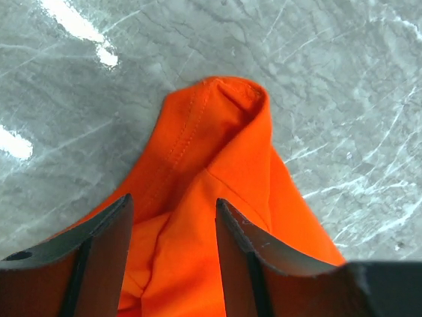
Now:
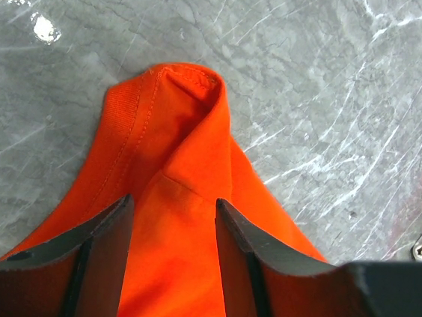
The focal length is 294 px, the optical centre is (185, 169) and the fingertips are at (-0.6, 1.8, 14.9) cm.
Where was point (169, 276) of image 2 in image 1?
[203, 273]
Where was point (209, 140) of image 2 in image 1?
[250, 146]
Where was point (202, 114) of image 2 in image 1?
[246, 122]
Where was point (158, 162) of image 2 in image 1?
[203, 162]
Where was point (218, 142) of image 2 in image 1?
[259, 149]
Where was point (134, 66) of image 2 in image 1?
[190, 76]
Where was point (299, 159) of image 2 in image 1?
[341, 177]
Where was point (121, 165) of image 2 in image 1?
[171, 161]
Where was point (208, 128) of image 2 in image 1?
[250, 135]
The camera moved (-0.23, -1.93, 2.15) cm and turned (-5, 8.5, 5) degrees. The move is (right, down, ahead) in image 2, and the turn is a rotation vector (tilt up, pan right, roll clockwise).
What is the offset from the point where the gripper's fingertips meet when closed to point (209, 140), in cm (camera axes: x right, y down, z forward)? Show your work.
Match in image 1: (250, 146)
Lens distortion: small
With the camera's turn undone = (250, 146) rotated by (5, -8.5, -5) degrees = (203, 117)
Shift in y = 117 − 140 = -23 px
Pixels from centre = 117 − 169 = -52 px
Depth = (focal length × move down − pixels from centre × move ahead) ÷ shift = (294 × (-1.93) − (-52) × 2.15) ÷ (-23) = (-567.42 − (-111.8)) ÷ (-23) = -455.62 ÷ (-23) = 19.8 cm
Right of the camera = (x − centre x) × depth ÷ focal length = (209 − 185) × 19.8 ÷ 294 = 1.6 cm
Down from the camera = (y − centre y) × depth ÷ focal length = (140 − 169) × 19.8 ÷ 294 = -2.0 cm
Offset = (right, down, depth) − fingertips = (1.6, -2.0, 19.8) − (-0.6, 1.8, 14.9) = (2.2, -3.8, 4.9) cm
Between the fingers? no
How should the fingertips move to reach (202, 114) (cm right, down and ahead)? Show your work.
Match in image 1: (246, 122)
Lens distortion: small
With the camera's turn undone = (246, 122) rotated by (5, -8.5, -5) degrees = (197, 93)
Shift in y = 93 − 114 = -21 px
Pixels from centre = 93 − 169 = -76 px
Depth = (focal length × move down − pixels from centre × move ahead) ÷ shift = (294 × (-1.93) − (-76) × 2.15) ÷ (-21) = (-567.42 − (-163.4)) ÷ (-21) = -404.02 ÷ (-21) = 19.2 cm
Right of the camera = (x − centre x) × depth ÷ focal length = (202 − 185) × 19.2 ÷ 294 = 1.1 cm
Down from the camera = (y − centre y) × depth ÷ focal length = (114 − 169) × 19.2 ÷ 294 = -3.6 cm
Offset = (right, down, depth) − fingertips = (1.1, -3.6, 19.2) − (-0.6, 1.8, 14.9) = (1.7, -5.4, 4.3) cm
Between the fingers? no
